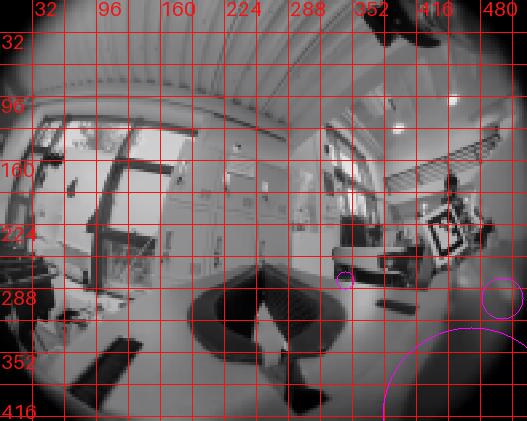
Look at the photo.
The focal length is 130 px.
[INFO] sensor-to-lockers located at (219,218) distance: 78 centimetres
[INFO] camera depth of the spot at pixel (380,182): 442 centimetres
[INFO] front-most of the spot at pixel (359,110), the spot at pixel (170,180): the spot at pixel (170,180)
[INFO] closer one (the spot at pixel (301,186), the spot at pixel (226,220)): the spot at pixel (226,220)
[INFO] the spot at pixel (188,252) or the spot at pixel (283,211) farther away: the spot at pixel (283,211)
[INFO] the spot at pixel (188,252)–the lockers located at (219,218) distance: 27 centimetres
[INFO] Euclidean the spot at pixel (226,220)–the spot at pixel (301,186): 87 centimetres
